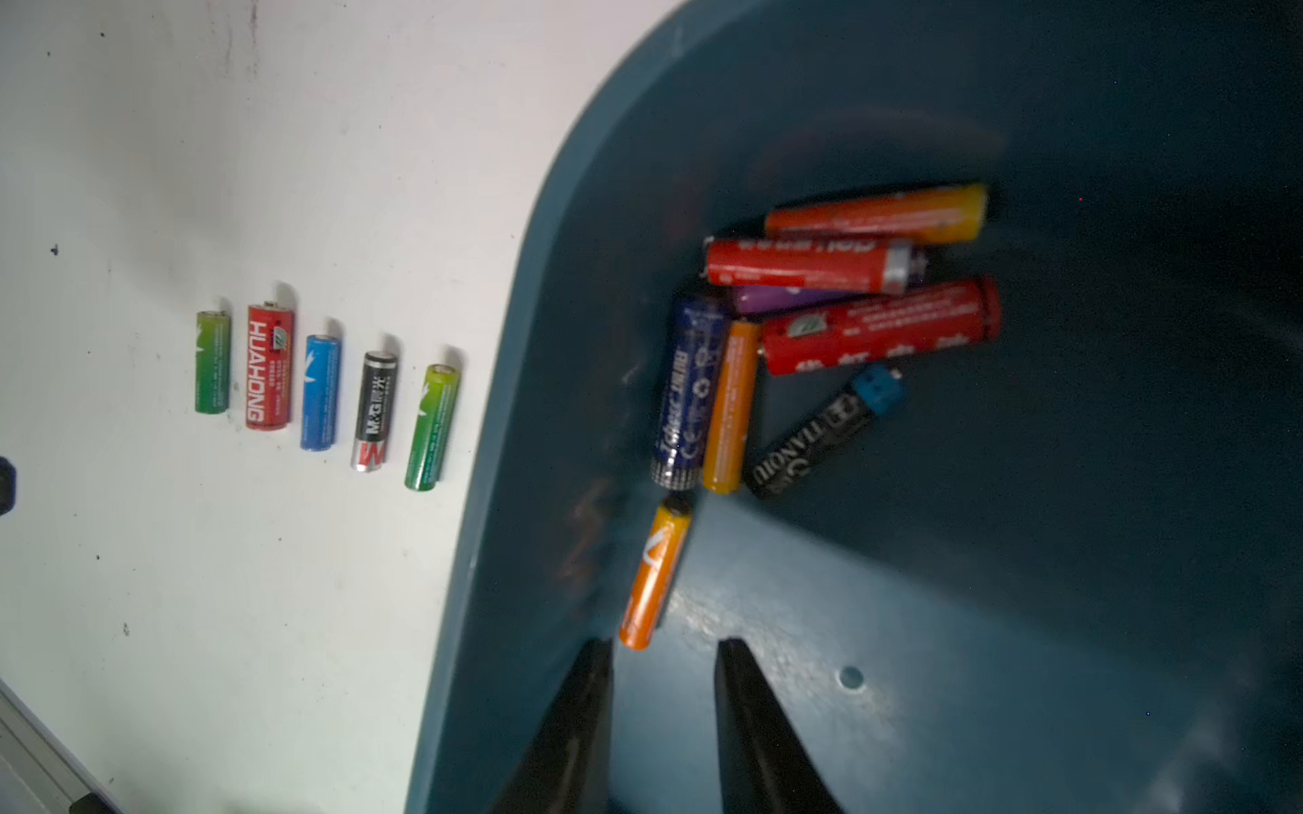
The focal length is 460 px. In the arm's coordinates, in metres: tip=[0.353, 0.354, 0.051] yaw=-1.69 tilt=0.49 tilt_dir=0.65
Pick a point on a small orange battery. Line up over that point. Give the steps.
Small orange battery: pixel (655, 575)
Where the gripper would land: (702, 576)
Error right in the image ≈ -0.013 m
Error up in the image ≈ 0.001 m
Image right, in the arm's axes = (cos(yaw), sin(yaw)) = (cos(-1.69), sin(-1.69)) = (-0.119, -0.993)
Image up, in the arm's axes = (-sin(yaw), cos(yaw)) = (0.993, -0.119)
Move = error right × image right + error up × image up = -0.013 × (-0.119, -0.993) + 0.001 × (0.993, -0.119) = (0.003, 0.013) m
Target = tip + move = (0.353, 0.354) + (0.003, 0.013) = (0.356, 0.367) m
Length of the move = √(0.003² + 0.013²) = 0.013 m
Lined up before moving (within 0.02 m)? 0.013 < 0.02, so yes
